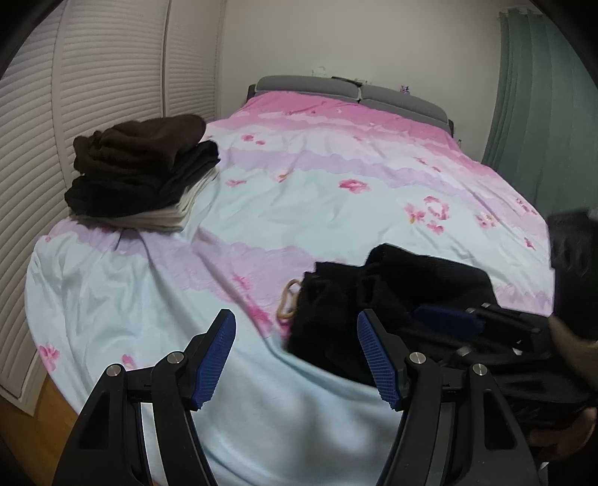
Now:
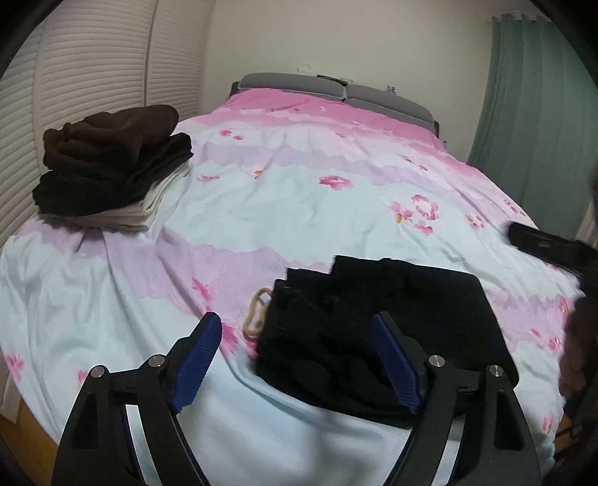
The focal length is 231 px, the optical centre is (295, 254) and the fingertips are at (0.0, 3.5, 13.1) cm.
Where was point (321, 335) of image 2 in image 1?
[347, 320]
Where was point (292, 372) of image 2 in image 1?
[323, 351]
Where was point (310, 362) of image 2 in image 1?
[339, 342]
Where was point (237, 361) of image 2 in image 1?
[273, 341]
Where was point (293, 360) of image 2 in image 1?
[323, 341]
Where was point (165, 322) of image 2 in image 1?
[208, 310]
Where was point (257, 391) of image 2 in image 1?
[291, 366]
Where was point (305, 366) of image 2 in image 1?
[334, 347]
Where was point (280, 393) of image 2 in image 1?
[310, 367]
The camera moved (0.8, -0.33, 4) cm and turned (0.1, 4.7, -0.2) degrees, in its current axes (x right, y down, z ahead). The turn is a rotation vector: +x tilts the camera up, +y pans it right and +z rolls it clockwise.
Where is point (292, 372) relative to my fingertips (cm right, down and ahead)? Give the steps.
Same point in image 1: (323, 351)
Lens distortion: too large to triangulate
Depth by eye ≈ 14.0 cm
Right of the camera ≈ -0.3 cm
Down from the camera ≈ 7.9 cm
Offset = (right, down, depth) - fingertips = (-0.3, 7.9, 14.0) - (0.0, 3.5, 13.1) = (-0.3, 4.4, 0.9) cm
Between the fingers? no
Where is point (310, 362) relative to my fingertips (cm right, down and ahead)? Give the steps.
Same point in image 1: (339, 342)
Lens distortion: too large to triangulate
Depth by eye ≈ 13.8 cm
Right of the camera ≈ 1.0 cm
Down from the camera ≈ 7.0 cm
Offset = (right, down, depth) - fingertips = (1.0, 7.0, 13.8) - (0.0, 3.5, 13.1) = (1.0, 3.5, 0.7) cm
Between the fingers? no
